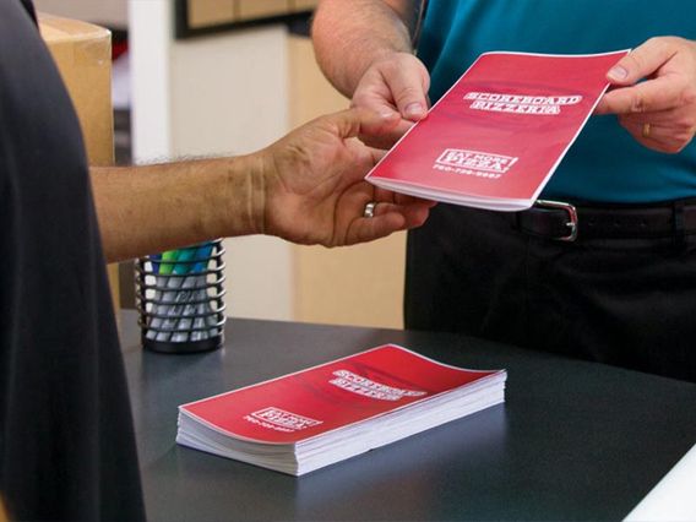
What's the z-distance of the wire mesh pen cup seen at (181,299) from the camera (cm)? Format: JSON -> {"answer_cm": 178.1}
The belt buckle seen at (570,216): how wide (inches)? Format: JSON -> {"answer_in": 1.7}
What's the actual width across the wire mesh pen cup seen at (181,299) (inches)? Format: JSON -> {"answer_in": 3.2}
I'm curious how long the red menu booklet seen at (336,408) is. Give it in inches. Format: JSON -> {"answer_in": 10.6}
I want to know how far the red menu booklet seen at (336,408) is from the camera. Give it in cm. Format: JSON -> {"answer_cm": 156.5}
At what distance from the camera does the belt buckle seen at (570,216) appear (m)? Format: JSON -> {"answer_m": 1.786}
